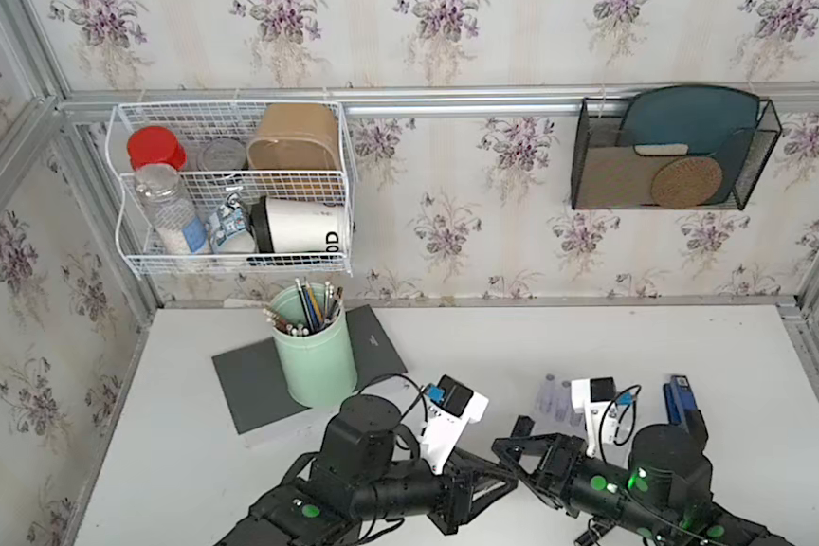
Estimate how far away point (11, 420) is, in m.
0.898
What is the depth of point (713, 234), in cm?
118.2
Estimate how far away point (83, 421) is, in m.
1.065
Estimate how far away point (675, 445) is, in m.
0.623
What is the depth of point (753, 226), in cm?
116.1
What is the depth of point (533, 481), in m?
0.706
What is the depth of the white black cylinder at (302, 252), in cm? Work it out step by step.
Edge pixels: (258, 254), (346, 251)
True span ≈ 11.9 cm
Span in pixels = √((346 - 258)² + (254 - 251)²) = 88 px
Focal length ≈ 690 px
Depth = focal length · true span / span in pixels = 690 · 11.9 / 88 = 93.3 cm
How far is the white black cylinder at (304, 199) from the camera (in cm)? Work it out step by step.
Edge pixels: (261, 193), (346, 205)
True span ≈ 11.6 cm
Span in pixels = √((346 - 261)² + (205 - 193)²) = 86 px
Depth = focal length · true span / span in pixels = 690 · 11.6 / 86 = 93.1 cm
